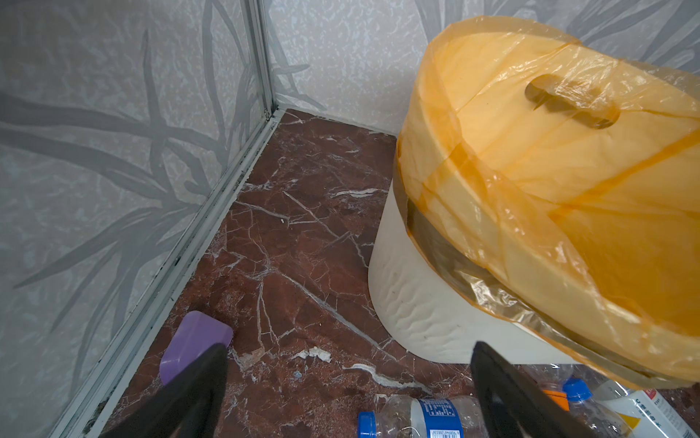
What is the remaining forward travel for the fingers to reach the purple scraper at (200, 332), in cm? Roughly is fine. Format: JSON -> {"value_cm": 16}
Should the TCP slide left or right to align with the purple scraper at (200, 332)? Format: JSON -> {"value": "left"}
